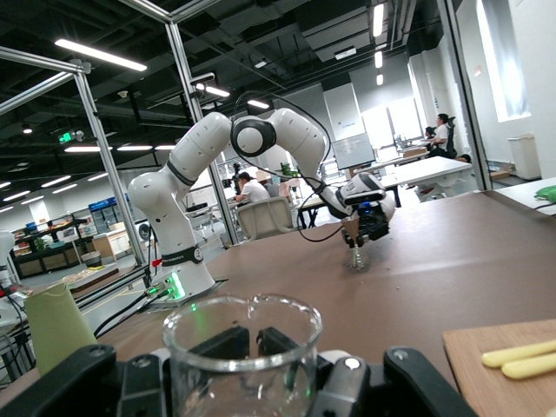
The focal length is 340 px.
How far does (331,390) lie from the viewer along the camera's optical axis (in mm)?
103

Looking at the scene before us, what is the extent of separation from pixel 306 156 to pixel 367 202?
232mm

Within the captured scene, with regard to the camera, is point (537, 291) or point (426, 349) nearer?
point (426, 349)

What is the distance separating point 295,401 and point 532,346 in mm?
424

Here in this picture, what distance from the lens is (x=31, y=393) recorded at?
0.09 meters

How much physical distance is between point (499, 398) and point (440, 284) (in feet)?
1.10

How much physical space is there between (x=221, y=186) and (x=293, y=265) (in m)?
0.77

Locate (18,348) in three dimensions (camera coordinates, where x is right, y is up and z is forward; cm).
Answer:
(-99.6, -52.9, 127.0)

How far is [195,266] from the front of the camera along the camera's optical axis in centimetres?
102.0

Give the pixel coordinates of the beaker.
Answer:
(243,365)

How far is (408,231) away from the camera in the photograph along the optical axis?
108.1 cm

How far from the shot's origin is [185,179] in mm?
974

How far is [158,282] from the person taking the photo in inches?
39.95

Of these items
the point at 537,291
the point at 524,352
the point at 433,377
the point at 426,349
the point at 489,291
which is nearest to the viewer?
the point at 433,377

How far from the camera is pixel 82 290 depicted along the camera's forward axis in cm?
166.0

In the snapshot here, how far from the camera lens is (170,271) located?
3.281ft

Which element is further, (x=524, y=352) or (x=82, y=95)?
(x=82, y=95)

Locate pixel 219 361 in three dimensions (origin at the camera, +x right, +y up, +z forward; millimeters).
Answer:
(-18, -46, 101)
